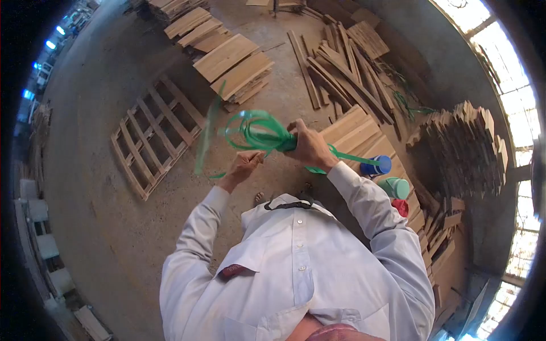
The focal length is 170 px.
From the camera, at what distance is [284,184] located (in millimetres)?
1527

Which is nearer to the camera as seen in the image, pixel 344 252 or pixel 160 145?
pixel 344 252

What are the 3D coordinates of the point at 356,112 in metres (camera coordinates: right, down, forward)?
(0.641, -0.541, 1.243)

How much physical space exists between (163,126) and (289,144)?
1609mm

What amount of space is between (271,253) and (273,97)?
1549 millimetres

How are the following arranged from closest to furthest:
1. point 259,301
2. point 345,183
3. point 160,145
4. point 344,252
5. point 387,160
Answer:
point 259,301 < point 344,252 < point 345,183 < point 387,160 < point 160,145

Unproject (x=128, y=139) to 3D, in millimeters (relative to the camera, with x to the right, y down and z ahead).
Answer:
(-1719, -450, 1411)

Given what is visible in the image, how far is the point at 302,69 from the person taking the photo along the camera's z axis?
5.068 feet

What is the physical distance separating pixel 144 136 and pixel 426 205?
3.174 meters

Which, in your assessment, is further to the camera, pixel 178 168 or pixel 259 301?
pixel 178 168

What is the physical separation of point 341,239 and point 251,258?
203 millimetres

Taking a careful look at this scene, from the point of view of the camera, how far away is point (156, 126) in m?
1.426

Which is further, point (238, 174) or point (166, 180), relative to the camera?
point (166, 180)

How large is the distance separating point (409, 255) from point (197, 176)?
5.197 ft

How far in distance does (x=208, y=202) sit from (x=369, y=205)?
414mm

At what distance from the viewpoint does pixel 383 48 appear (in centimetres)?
143.3

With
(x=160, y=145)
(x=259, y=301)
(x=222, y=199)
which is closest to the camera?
(x=259, y=301)

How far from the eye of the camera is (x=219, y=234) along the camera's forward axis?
4.823ft

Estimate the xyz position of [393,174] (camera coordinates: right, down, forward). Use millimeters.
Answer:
(1013, -43, 1288)

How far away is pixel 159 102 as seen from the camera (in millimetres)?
1425

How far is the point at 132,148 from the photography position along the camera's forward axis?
1406 mm

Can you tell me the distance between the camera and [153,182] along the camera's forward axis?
4.617ft

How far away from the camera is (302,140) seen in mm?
429
